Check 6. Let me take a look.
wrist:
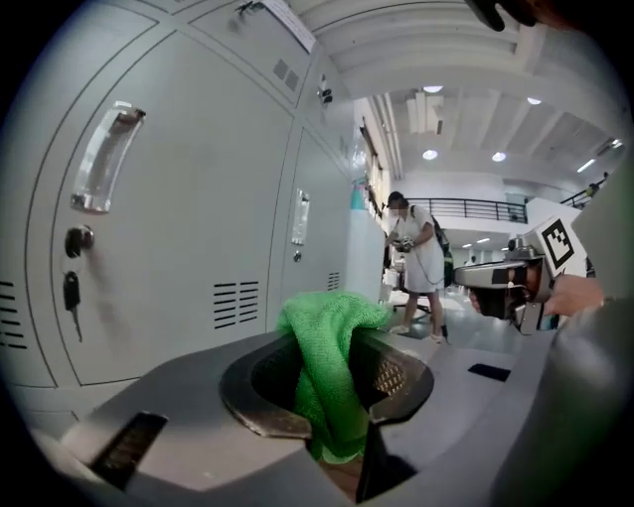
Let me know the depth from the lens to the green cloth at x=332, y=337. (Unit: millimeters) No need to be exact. Depth: 78 mm.
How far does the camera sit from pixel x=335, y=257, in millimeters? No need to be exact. About 444 mm from the camera.
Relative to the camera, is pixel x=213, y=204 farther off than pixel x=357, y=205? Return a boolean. false
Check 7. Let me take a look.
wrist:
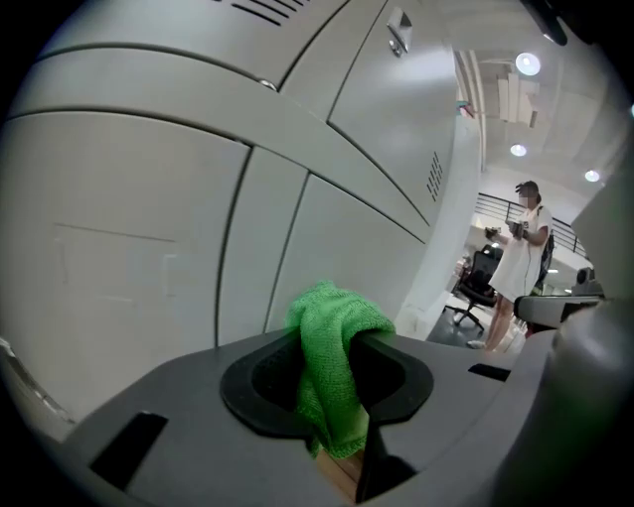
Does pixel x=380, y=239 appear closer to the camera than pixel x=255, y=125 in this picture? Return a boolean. false
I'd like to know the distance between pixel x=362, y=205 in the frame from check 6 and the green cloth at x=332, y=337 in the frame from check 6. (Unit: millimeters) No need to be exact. Roughly 646 mm in a straight line.
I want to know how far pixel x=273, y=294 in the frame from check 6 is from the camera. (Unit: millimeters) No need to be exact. I'd say 248 mm.
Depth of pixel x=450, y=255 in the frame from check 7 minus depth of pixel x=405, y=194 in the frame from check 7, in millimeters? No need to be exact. Roughly 129 mm farther from the camera.
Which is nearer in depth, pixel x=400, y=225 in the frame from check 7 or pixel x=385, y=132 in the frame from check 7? Pretty sure it's pixel x=385, y=132 in the frame from check 7.
